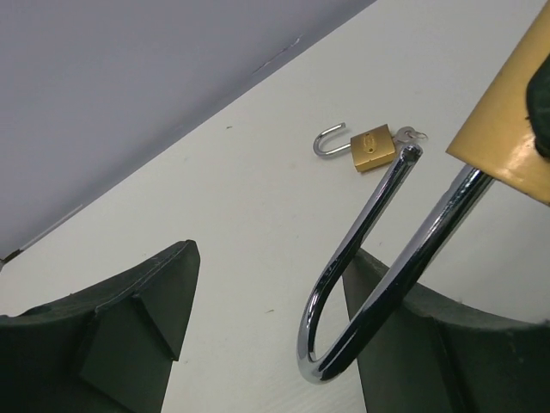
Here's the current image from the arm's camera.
Work out how far the spot at pixel (47, 123) is from the spot at pixel (8, 188). I need it in inches. No need to be exact.
Answer: 6
The spot at pixel (241, 294) and the spot at pixel (266, 286): distance (inches)? No need to be exact.
Answer: 1
From the camera, how far is the spot at pixel (47, 123) (inches)? No need to be exact.
Answer: 22
